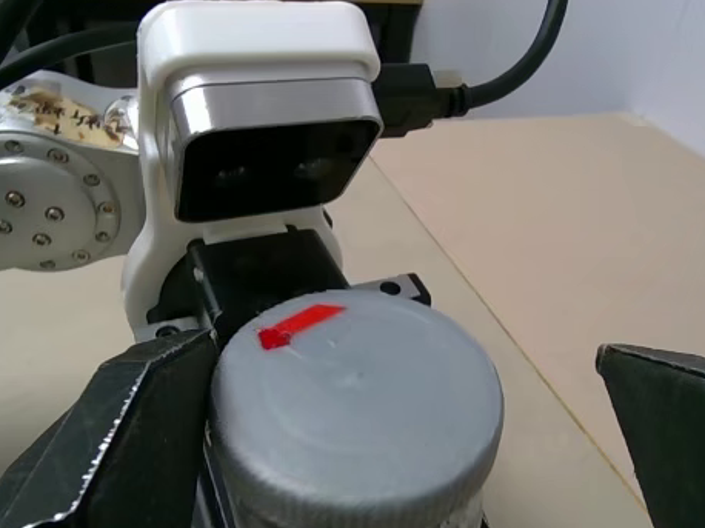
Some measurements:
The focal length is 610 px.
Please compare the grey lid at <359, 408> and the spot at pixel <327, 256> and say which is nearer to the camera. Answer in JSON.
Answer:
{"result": "grey lid at <359, 408>"}
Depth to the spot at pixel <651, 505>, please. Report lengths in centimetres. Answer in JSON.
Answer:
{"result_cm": 8}
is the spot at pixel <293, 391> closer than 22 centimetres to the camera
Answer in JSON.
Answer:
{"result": true}
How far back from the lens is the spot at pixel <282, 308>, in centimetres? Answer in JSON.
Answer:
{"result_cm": 11}
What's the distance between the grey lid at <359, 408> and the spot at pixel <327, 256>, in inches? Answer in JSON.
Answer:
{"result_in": 3}
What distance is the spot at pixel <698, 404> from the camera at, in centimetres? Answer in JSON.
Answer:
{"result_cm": 7}
